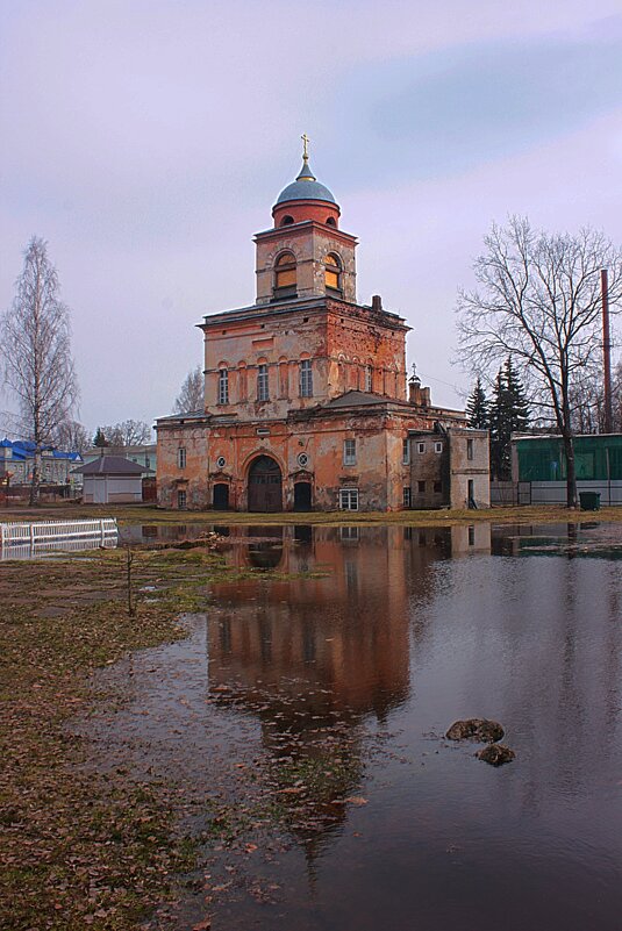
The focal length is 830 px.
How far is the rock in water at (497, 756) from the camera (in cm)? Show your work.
Endpoints: (480, 749), (513, 761)
True size ~ 27.5 cm
Size in pixels = sqrt((513 - 480)**2 + (761 - 749)**2) = 35 px
Depth = focal length * true size / size in pixels = 830 * 27.5 / 35 = 652.1 cm
